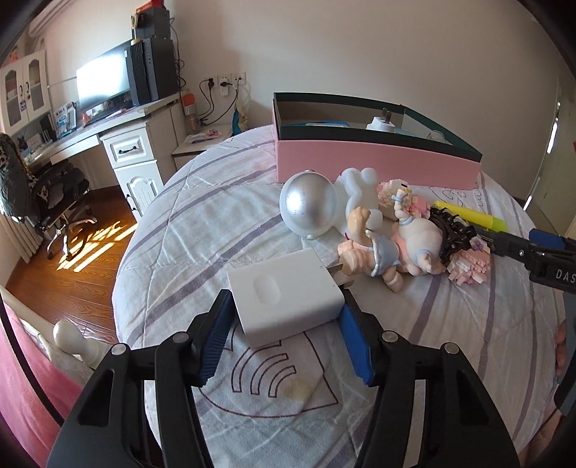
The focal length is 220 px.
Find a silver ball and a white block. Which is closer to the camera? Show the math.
Silver ball: at (309, 198), depth ~ 13.8 cm
White block: at (288, 295), depth ~ 10.1 cm
Comparison: 10.1 < 13.8
Closer to the camera: white block
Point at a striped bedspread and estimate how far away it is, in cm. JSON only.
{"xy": [288, 402], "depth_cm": 8.2}
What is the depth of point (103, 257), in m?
1.054
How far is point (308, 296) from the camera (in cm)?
10.1
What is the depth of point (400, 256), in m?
0.123
